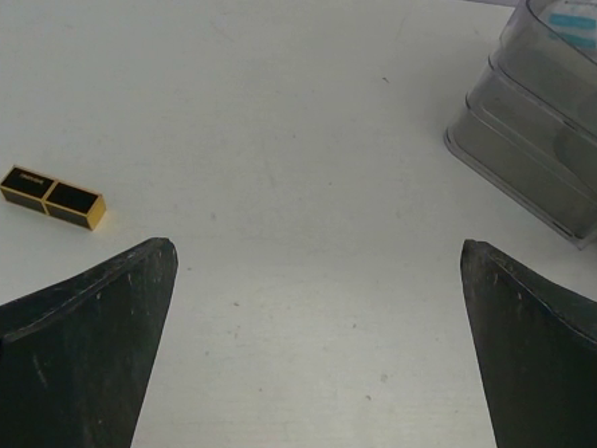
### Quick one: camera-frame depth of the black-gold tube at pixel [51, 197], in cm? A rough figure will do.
42cm

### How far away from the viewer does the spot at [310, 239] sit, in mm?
457mm

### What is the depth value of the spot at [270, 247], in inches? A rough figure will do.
18in

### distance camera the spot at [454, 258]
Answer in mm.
469mm

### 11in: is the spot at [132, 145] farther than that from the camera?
yes

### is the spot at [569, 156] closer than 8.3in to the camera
no

